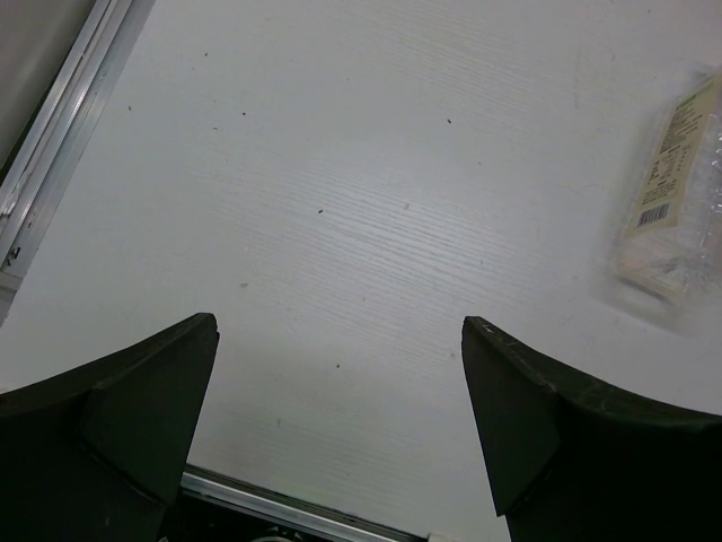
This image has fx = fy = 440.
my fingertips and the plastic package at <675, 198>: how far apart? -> Approximately 30.5 centimeters
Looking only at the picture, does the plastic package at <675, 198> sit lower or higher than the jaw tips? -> Higher
